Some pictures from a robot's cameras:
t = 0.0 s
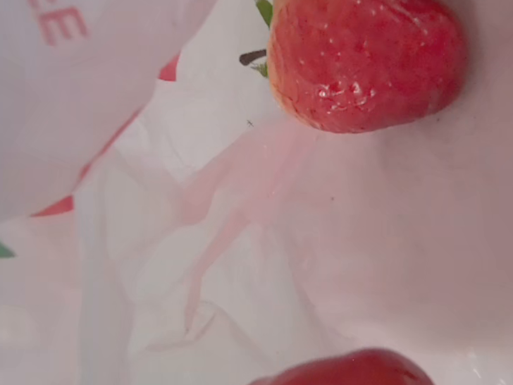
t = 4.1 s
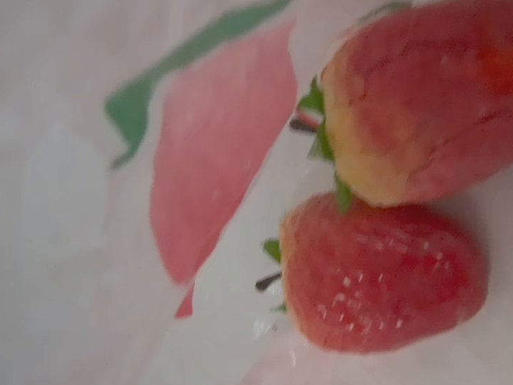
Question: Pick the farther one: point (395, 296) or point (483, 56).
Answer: point (395, 296)

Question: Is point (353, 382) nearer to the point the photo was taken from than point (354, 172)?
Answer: no

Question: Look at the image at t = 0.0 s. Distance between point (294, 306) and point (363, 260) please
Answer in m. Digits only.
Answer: 0.049

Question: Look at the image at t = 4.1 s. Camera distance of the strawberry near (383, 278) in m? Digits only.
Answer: 0.126

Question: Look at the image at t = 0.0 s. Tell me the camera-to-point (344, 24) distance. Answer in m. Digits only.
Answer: 0.128

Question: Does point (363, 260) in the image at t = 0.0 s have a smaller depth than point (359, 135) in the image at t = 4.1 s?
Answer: no

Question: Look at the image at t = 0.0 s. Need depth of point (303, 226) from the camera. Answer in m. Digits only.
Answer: 0.206

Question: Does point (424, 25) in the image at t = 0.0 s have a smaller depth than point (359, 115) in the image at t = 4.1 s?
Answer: no

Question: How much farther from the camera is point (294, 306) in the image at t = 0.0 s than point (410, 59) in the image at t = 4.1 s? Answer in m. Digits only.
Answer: 0.116

